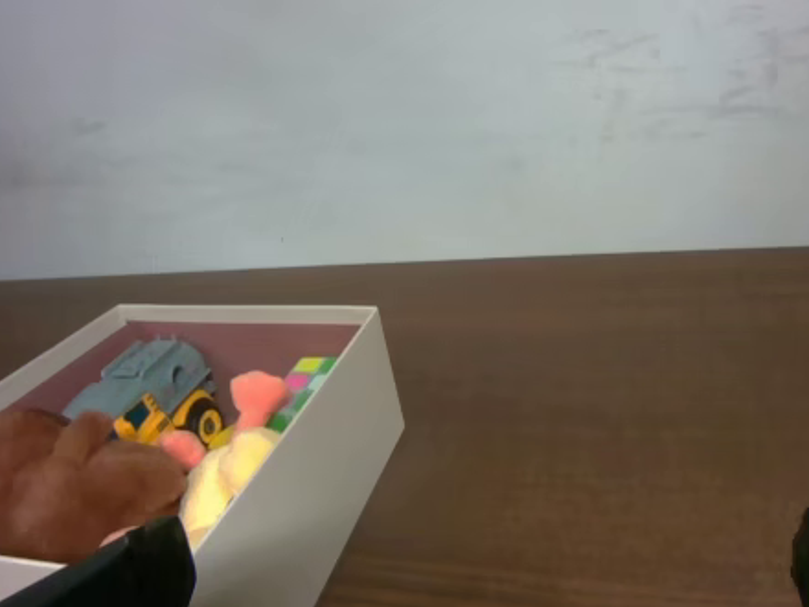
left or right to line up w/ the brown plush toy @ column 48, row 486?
Left.
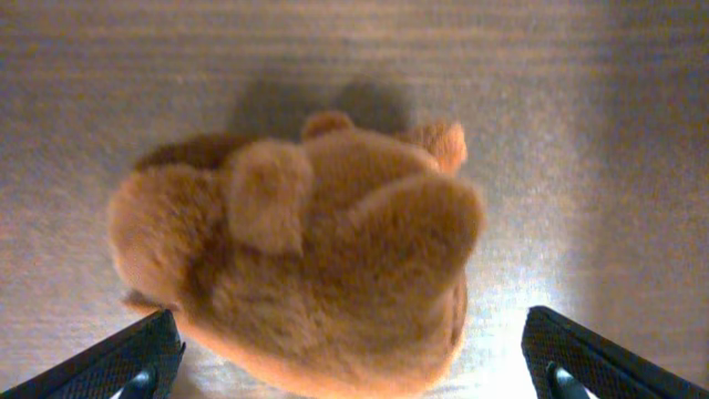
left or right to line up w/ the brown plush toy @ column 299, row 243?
Left.
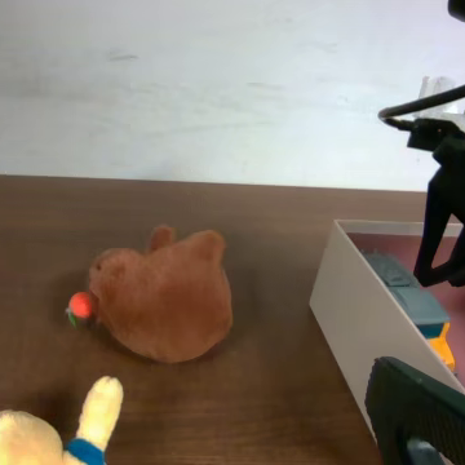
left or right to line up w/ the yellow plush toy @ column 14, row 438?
Left.
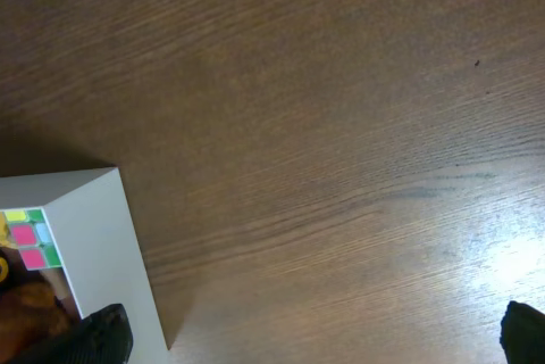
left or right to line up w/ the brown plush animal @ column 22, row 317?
Left.
